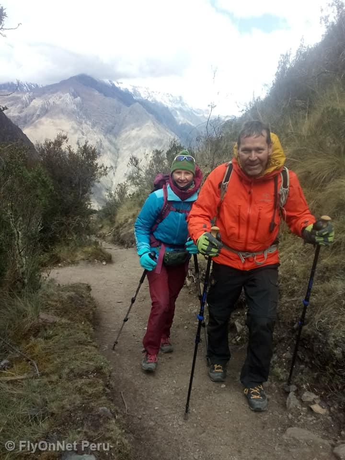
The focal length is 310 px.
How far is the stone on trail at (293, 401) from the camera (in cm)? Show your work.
Edge pixels: (292, 391), (292, 410)
True size ≈ 18.4 cm
Size in the image = 410 − 391 = 19 px
Depth = focal length × true size / size in the image = 310 × 18.4 / 19 = 300.2 cm
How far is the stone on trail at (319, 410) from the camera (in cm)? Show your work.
Edge pixels: (311, 404), (325, 414)
True size ≈ 15.7 cm
Size in the image = √((325 − 311)² + (414 − 404)²) = 17 px
Depth = focal length × true size / size in the image = 310 × 15.7 / 17 = 286.3 cm
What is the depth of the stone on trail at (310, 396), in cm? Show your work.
Edge pixels: (301, 397), (318, 398)
True size ≈ 16.5 cm
Size in the image = √((318 − 301)² + (398 − 397)²) = 17 px
Depth = focal length × true size / size in the image = 310 × 16.5 / 17 = 300.9 cm
